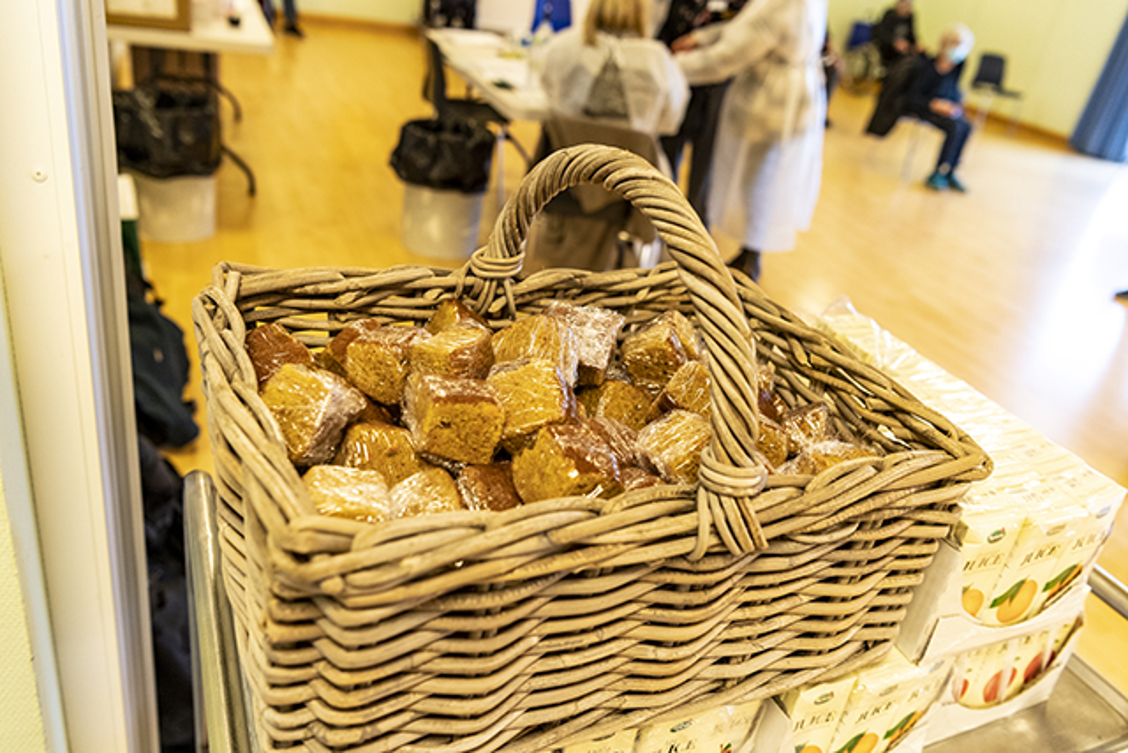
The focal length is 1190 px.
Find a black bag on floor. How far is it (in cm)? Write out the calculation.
Location: (159, 376)
Edges: (143, 298), (173, 447)
Apparent span = sqrt((173 - 143)**2 + (447 - 298)**2) = 152 px
Real span ~ 30.1 cm
Depth = focal length * real span / apparent span = 1190 * 30.1 / 152 = 235.7 cm
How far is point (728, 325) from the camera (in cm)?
106.3
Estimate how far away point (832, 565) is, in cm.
115.4
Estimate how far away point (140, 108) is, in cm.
314.2
